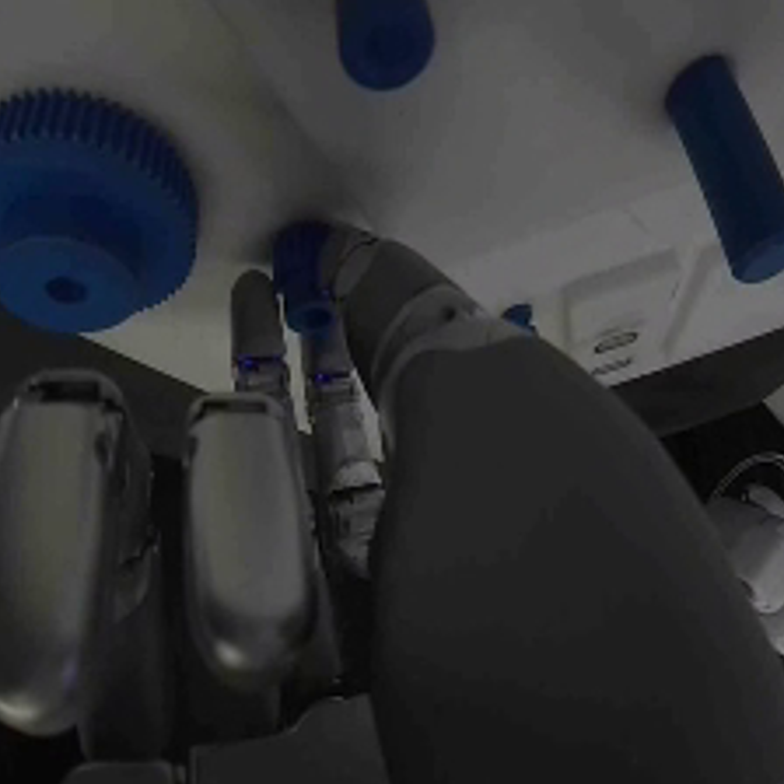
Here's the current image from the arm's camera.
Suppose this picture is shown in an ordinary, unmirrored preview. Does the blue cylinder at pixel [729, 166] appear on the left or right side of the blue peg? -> right
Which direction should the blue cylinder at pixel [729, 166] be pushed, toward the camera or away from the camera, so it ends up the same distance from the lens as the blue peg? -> toward the camera
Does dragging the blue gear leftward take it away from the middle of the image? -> yes
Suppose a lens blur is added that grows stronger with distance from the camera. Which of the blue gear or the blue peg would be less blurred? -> the blue peg
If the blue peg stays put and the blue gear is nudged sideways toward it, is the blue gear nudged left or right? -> right
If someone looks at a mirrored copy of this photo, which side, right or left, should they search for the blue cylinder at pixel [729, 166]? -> left
